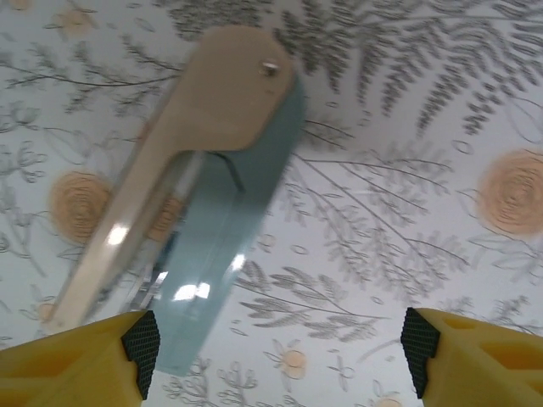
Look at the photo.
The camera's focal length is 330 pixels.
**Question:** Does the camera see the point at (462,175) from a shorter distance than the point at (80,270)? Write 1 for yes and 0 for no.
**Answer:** 0

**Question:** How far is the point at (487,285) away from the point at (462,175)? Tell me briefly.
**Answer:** Roughly 5.7 cm.

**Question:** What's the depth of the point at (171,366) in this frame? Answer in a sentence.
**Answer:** I'd say 14.8 cm.

